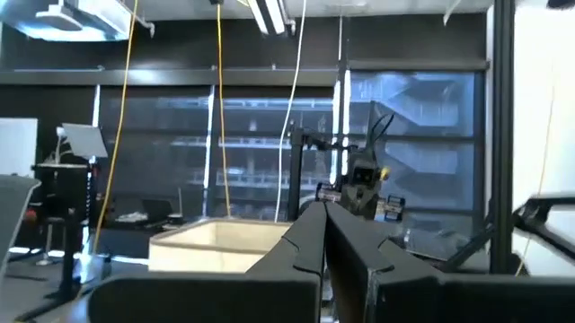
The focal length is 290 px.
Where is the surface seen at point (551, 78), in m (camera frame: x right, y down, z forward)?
(2.266, -0.752, 2.502)

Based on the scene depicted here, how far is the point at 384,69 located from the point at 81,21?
3583 mm

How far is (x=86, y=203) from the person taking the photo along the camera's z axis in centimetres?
220.2

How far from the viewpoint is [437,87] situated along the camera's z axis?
3.318 meters

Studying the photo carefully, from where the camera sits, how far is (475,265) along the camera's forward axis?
0.987m

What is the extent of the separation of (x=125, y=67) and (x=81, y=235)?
2179 millimetres

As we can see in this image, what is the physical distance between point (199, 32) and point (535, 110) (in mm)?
3672

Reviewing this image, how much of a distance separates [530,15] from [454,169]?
5.189 ft

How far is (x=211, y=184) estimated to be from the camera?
3.595 metres

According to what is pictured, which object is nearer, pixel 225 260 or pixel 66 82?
pixel 225 260

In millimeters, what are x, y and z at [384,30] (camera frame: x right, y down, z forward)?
(1091, -1557, 3333)

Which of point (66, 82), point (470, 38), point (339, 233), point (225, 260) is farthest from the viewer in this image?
point (66, 82)

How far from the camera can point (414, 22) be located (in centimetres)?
329.2

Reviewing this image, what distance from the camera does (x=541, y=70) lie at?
98.79 inches

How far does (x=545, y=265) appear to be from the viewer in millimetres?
2503

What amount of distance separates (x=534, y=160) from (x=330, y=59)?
2.238m

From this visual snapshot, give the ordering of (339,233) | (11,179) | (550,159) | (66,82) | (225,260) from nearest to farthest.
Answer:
(339,233)
(225,260)
(11,179)
(550,159)
(66,82)

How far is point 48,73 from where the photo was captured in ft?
12.497

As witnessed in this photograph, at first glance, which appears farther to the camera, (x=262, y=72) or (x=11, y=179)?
(x=262, y=72)

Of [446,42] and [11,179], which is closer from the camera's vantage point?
[11,179]

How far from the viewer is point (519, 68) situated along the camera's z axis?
100.02 inches

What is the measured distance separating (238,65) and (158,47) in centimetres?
110.0

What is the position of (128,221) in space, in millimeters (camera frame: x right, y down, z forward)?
(-1266, 439, 2255)
